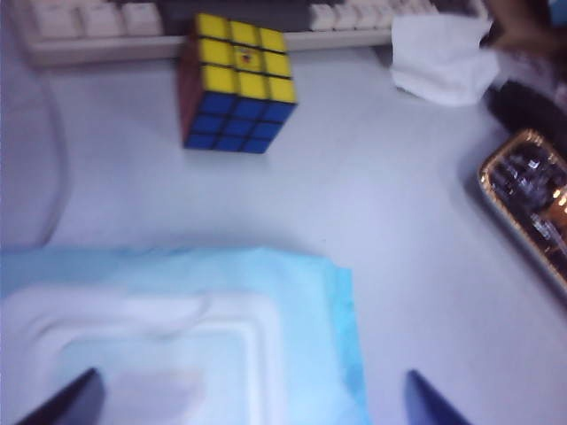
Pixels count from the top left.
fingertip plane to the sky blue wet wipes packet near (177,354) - 4.9cm
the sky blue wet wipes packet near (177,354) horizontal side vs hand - left
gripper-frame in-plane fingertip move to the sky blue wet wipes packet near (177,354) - 3.7cm left / 4.9cm down
